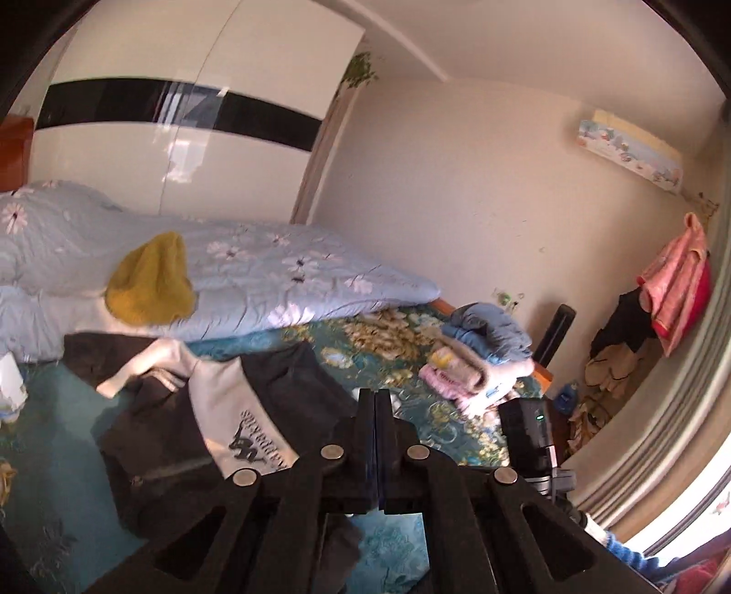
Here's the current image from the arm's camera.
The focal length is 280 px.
**Question:** Estimate depth: point column 552, row 187. Use cm. No need to be exact. Say it as you would aloud.
**Answer:** one hundred fifty-nine centimetres

**Question:** Which is the more faraway one, point column 214, row 164 or point column 411, row 129?
**Answer:** point column 411, row 129

**Question:** Guess how far point column 198, row 380 is from the lens. Use cm. No need to be exact. Say it as you would aloud.
**Answer:** forty-five centimetres

**Question:** How much distance lies between point column 415, row 165 and point column 285, row 123, point to point in cm? No need to be exact. Say it as you would aloud.
**Answer:** one hundred thirty centimetres

**Question:** Camera distance of point column 160, row 301 in cm? No need to be exact. Say it as you would aloud.
**Answer:** forty-nine centimetres

**Question:** Give me the depth of point column 415, row 165. Use cm. No need to be exact. Say it as you would aloud.
**Answer:** two hundred thirty-four centimetres

**Question:** Estimate depth: point column 285, row 123. Use cm. No need to be exact. Say it as you would aloud.
**Answer:** one hundred fifty-two centimetres

